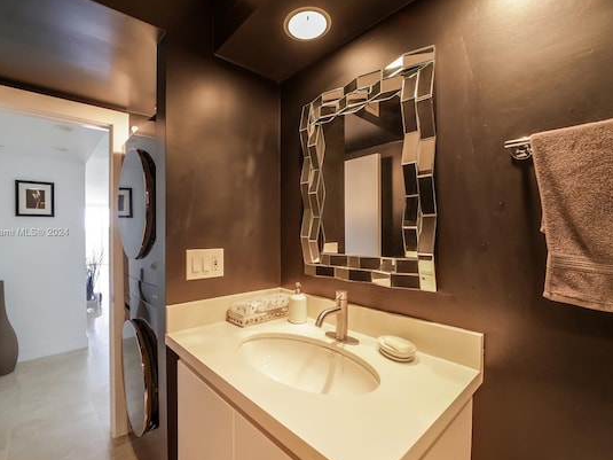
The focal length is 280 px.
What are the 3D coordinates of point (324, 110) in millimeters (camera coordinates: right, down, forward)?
(77, -539, 1266)

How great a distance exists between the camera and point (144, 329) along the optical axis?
53.1 inches

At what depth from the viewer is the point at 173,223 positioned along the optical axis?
112cm

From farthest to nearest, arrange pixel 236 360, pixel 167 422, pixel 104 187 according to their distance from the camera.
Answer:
1. pixel 104 187
2. pixel 167 422
3. pixel 236 360

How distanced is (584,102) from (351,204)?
714 millimetres

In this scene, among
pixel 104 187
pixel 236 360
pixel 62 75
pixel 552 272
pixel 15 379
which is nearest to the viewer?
pixel 552 272

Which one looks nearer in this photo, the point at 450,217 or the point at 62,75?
the point at 450,217

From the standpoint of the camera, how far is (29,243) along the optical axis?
2.74m

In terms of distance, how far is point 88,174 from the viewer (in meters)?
3.72

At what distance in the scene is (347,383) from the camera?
95cm

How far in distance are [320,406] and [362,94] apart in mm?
1092

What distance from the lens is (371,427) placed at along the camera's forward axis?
58 cm

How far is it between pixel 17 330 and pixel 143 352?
264 cm

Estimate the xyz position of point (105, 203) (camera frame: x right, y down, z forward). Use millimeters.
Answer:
(-4814, -628, 6301)

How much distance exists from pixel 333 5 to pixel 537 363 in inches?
50.7

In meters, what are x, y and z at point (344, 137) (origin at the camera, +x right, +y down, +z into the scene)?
(0.16, -0.40, 1.22)

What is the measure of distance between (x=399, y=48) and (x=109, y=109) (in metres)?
1.75

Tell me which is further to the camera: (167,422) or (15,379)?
(15,379)

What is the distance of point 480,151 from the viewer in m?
0.88

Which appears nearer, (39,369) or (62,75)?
(62,75)

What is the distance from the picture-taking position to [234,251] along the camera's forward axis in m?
1.31

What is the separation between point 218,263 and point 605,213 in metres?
1.23

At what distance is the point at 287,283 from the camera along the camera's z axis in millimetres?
1466
